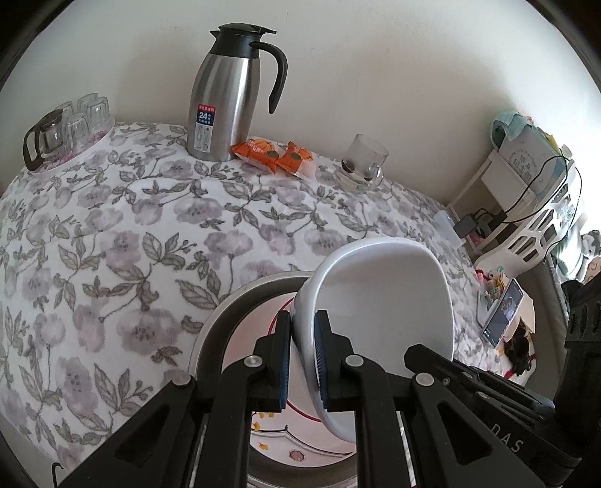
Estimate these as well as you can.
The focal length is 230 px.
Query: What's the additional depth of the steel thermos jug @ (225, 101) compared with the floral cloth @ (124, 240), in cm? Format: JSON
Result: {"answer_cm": 6.0}
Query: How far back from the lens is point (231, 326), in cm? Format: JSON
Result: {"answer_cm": 19.5}
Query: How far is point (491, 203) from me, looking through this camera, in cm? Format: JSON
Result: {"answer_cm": 66.1}
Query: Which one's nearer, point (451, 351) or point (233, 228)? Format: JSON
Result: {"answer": "point (451, 351)"}
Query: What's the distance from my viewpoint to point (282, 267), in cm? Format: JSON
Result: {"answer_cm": 32.3}
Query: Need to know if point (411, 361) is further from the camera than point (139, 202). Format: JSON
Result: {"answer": false}
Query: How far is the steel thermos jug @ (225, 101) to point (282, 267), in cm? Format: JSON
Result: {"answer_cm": 29.9}
